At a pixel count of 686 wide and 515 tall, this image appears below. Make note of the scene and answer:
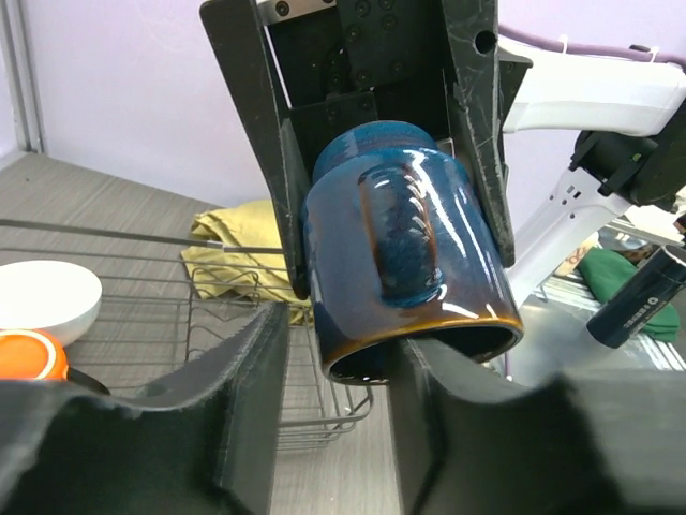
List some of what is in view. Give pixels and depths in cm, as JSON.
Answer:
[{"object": "orange mug", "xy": [32, 355], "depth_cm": 35.1}, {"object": "white bowl", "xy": [48, 302], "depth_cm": 41.4}]

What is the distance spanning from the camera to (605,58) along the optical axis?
0.331 metres

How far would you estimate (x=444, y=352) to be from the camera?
0.097 metres

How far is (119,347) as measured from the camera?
1.639 feet

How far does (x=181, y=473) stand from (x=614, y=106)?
15.96 inches

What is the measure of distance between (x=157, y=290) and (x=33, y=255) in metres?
0.168

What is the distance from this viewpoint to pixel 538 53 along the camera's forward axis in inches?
11.88

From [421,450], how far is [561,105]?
0.324 m

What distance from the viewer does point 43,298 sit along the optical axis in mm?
416

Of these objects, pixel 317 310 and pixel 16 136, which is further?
pixel 16 136

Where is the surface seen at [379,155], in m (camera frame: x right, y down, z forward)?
(0.011, -0.033, 0.134)

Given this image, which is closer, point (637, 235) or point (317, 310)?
point (317, 310)

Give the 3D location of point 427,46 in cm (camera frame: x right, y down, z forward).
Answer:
(3.5, -8.9, 17.4)

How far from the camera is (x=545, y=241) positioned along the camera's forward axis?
18.20 inches

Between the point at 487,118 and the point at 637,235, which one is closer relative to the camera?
the point at 487,118

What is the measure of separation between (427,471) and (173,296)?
0.562 metres

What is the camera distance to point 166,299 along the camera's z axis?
0.570 meters

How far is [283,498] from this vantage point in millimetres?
427
